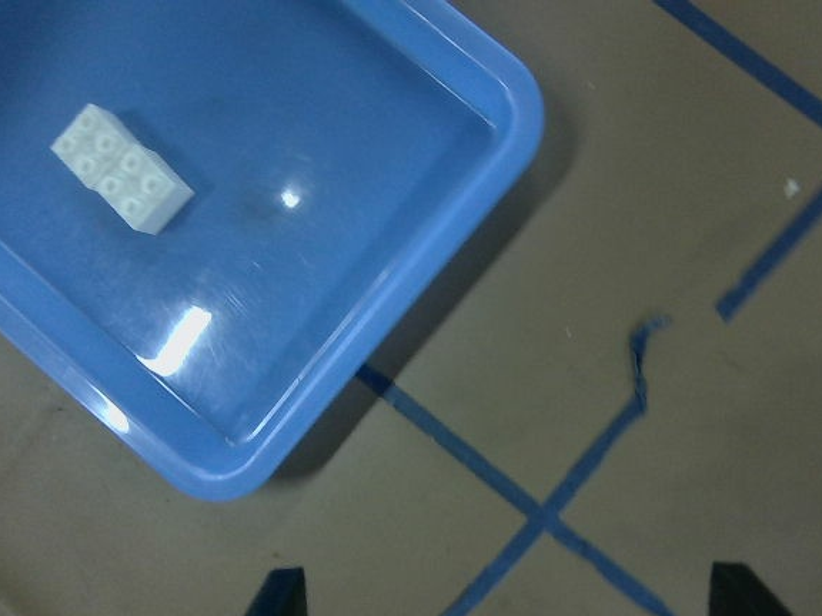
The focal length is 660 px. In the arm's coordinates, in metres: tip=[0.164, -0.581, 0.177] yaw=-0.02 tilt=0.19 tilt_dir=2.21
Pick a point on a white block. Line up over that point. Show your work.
White block: at (99, 150)
Spot straight below the gripper: (520, 467)
Error right in the image ≈ -0.211 m
Error up in the image ≈ 0.167 m
Image right, in the arm's axes = (cos(yaw), sin(yaw)) = (cos(-0.02), sin(-0.02)) = (1.000, -0.020)
Image up, in the arm's axes = (-sin(yaw), cos(yaw)) = (0.020, 1.000)
Move = error right × image right + error up × image up = -0.211 × (1.000, -0.020) + 0.167 × (0.020, 1.000) = (-0.208, 0.171) m
Goal = tip + move = (0.164, -0.581) + (-0.208, 0.171) = (-0.044, -0.410) m
Distance to move = √((-0.208)² + 0.171²) = 0.269 m
Lined up before moving (within 0.02 m)? 0.269 ≥ 0.02, so no
